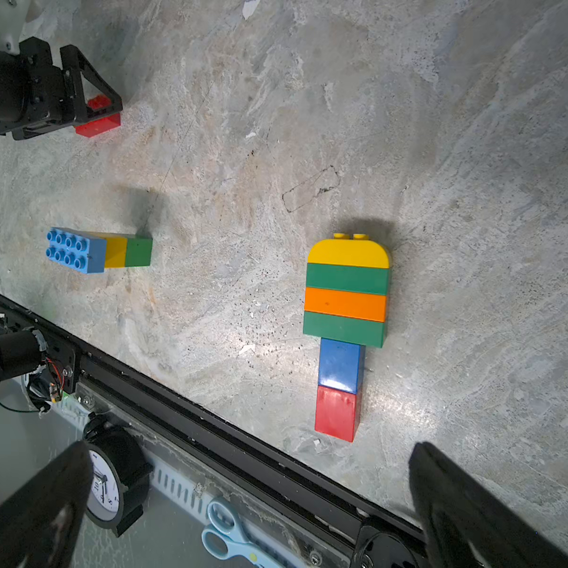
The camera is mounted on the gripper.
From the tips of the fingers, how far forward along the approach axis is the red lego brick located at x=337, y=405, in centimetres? I'd say 13.2 centimetres.
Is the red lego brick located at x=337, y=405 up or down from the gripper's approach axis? Move down.
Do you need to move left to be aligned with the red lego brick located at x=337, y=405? Nope.
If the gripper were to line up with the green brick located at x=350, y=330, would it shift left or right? Right, no doubt.
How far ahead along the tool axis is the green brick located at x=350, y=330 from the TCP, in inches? 5.9 inches more.
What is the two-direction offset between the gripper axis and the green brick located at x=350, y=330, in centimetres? Shift 8.1 centimetres right and 5.9 centimetres down.
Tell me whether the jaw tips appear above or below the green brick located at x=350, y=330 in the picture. In the picture, the jaw tips are below the green brick located at x=350, y=330.
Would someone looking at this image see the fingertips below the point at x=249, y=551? Nope.
